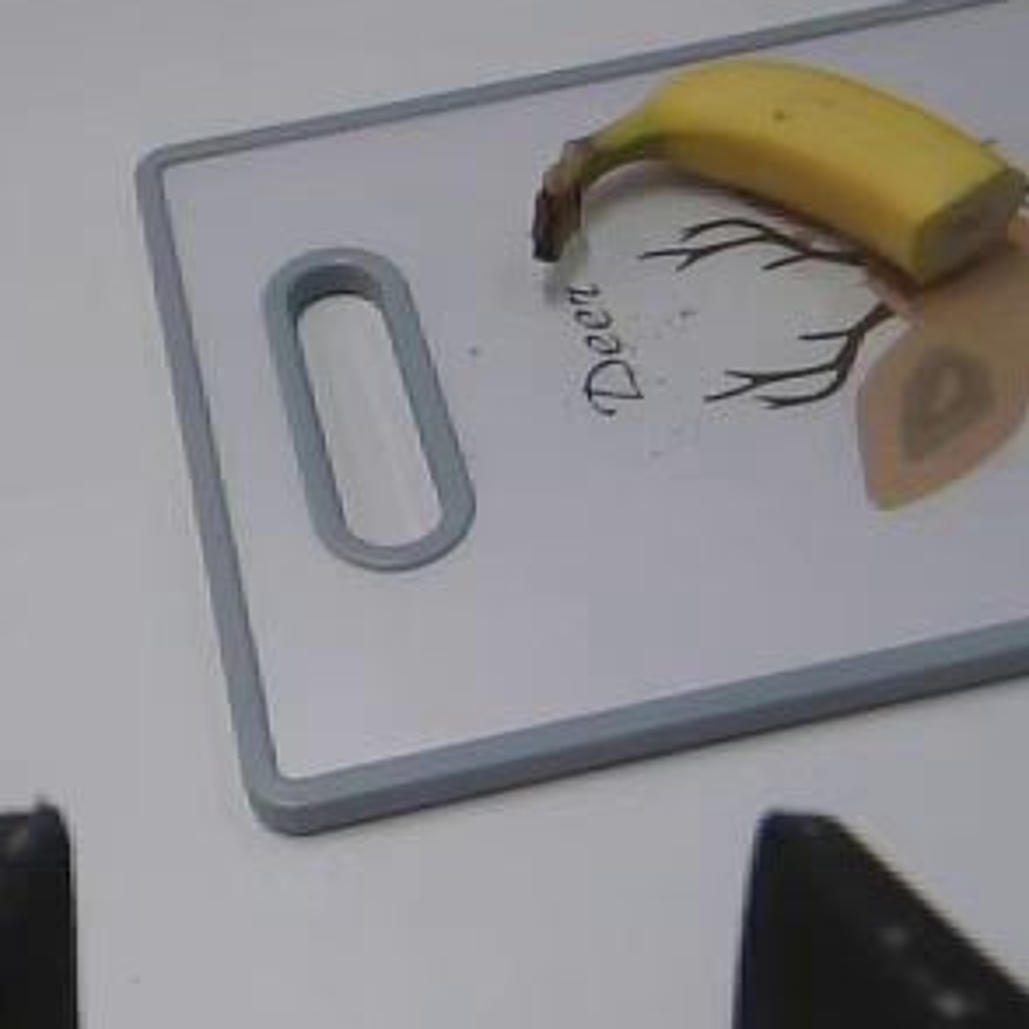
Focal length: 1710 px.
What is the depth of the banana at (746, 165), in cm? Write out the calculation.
Actual size: about 11.8 cm
Edge pixels: (563, 154), (1024, 184)
Size in the image = sqrt((1024 - 563)^2 + (184 - 154)^2) = 462 px
Depth = focal length * actual size / size in the image = 1710 * 11.8 / 462 = 43.7 cm
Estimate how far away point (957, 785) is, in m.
0.37
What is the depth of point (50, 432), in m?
0.45
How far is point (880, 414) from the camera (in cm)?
42.7
